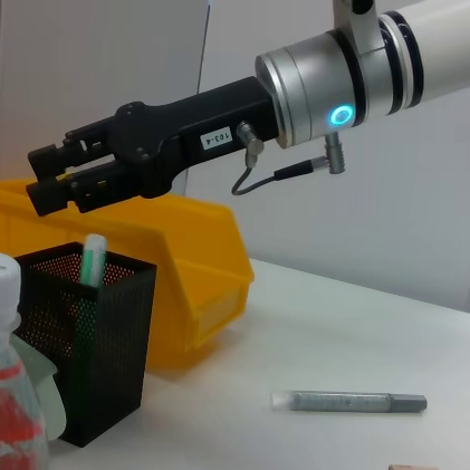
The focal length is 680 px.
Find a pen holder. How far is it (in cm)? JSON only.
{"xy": [93, 329], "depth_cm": 41.0}
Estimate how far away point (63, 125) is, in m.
0.67
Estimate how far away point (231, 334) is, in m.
0.66
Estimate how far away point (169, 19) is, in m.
0.81
